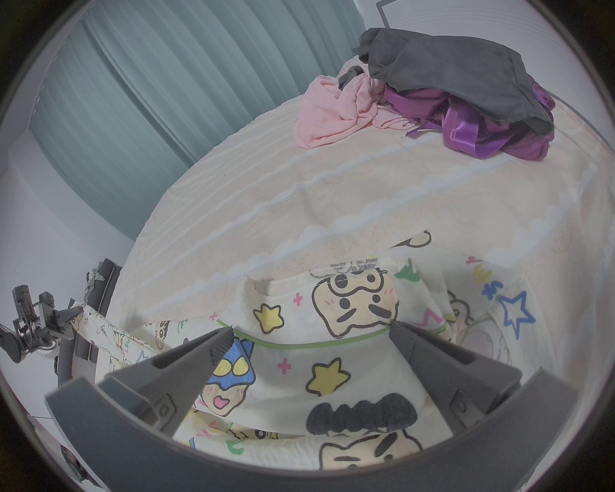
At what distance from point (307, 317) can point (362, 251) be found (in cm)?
5.7

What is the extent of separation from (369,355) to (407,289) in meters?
0.041

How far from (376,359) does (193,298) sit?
192 millimetres

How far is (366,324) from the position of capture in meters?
0.084

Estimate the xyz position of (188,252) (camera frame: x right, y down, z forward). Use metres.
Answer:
(-0.191, 0.010, 0.232)

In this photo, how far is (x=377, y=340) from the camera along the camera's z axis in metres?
0.080

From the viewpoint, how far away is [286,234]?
0.152 meters

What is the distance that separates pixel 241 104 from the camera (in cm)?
92.9

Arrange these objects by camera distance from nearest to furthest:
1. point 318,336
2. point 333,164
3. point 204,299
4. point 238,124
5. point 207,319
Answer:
point 318,336
point 207,319
point 204,299
point 333,164
point 238,124

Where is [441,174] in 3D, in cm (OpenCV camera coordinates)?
(11.8, -6.4, 11.4)

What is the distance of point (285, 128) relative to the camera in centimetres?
37.1

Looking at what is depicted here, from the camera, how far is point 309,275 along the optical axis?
0.393ft

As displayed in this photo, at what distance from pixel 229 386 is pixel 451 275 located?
0.154m

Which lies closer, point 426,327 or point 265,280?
point 426,327

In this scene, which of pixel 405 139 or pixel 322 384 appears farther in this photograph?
pixel 405 139

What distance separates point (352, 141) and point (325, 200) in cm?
11.8

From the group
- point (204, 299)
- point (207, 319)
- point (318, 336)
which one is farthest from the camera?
point (204, 299)

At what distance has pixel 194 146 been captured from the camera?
107.0 cm

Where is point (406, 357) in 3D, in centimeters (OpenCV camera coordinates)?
(4.8, 5.3, 6.4)

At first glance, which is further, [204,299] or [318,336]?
[204,299]

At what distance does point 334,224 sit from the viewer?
13.4 cm

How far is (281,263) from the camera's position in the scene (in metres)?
0.137
